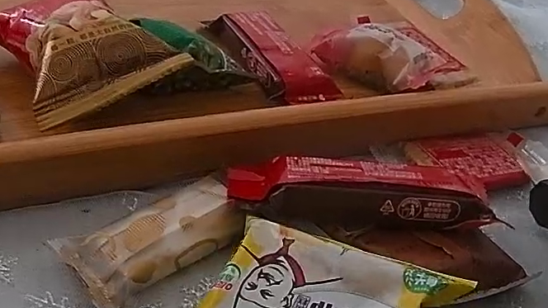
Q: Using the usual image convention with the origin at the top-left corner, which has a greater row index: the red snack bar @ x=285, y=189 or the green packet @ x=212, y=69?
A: the red snack bar
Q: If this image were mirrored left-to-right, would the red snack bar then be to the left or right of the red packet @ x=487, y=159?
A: right
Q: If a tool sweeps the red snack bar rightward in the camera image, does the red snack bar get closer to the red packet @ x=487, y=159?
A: yes
